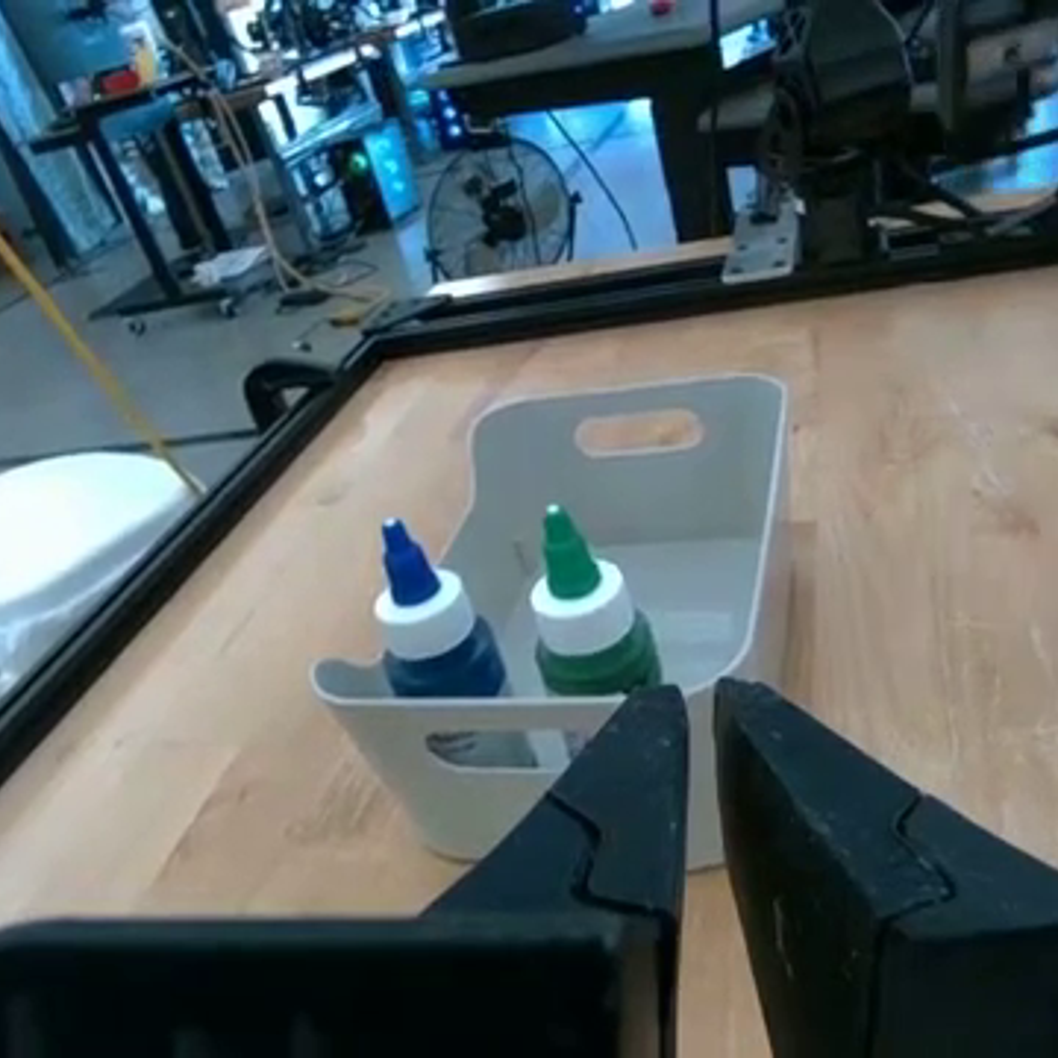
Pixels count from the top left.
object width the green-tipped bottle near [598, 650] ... 0.03 metres.
